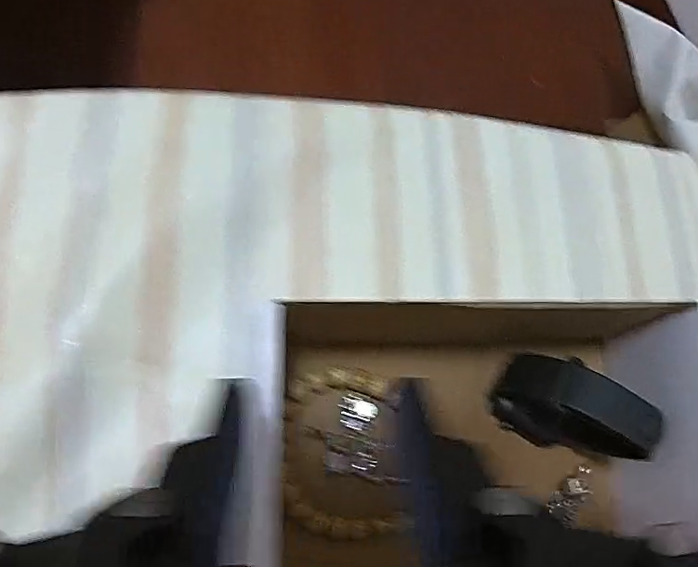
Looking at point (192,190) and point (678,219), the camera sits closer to point (192,190).
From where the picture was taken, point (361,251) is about 10.2 inches away.
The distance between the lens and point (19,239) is 8.9 inches.
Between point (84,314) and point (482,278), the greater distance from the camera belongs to point (482,278).
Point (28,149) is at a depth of 9.4 inches.
